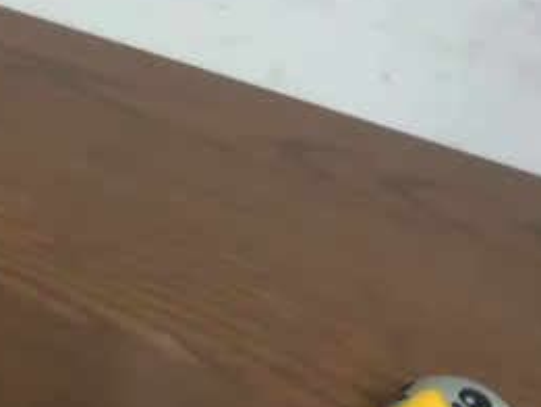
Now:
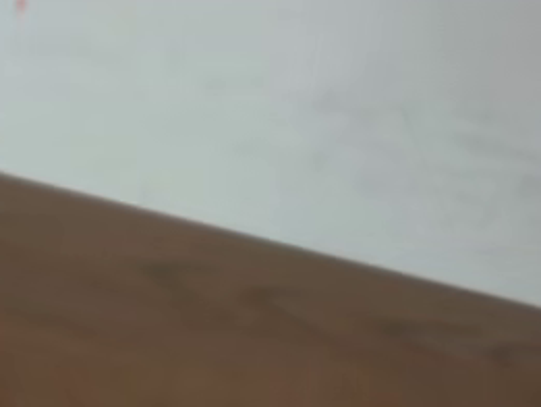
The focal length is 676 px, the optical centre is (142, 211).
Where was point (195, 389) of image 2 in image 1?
[328, 262]
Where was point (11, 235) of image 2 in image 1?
[137, 102]
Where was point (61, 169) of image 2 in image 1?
[189, 43]
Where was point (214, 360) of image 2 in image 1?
[347, 238]
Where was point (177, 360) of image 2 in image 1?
[308, 233]
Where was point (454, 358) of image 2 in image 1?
out of view
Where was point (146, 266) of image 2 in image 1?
[275, 144]
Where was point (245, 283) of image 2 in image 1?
[381, 171]
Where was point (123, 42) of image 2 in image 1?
out of view
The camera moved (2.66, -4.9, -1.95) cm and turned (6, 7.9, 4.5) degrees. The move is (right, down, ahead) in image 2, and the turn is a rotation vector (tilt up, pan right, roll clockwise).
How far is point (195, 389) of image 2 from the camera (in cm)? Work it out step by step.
In image 1: (328, 262)
Lens distortion: small
With the camera's turn undone = (328, 262) rotated by (-6, -7.9, -4.5) degrees = (239, 321)
Shift in y = 321 - 389 = -68 px
Pixels from centre = 321 - 211 = 110 px
Depth = (focal length * move down - pixels from centre * move ahead) / shift = (676 * (-4.9) - 110 * (-1.95)) / (-68) = (-3312.4 - (-214.5)) / (-68) = -3097.9 / (-68) = 45.6 cm
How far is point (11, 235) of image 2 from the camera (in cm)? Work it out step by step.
In image 1: (137, 102)
Lens distortion: small
With the camera's turn undone = (137, 102) rotated by (-6, -7.9, -4.5) degrees = (38, 177)
Shift in y = 177 - 235 = -58 px
Pixels from centre = 177 - 211 = -34 px
Depth = (focal length * move down - pixels from centre * move ahead) / shift = (676 * (-4.9) - (-34) * (-1.95)) / (-58) = (-3312.4 - 66.3) / (-58) = -3378.7 / (-58) = 58.3 cm
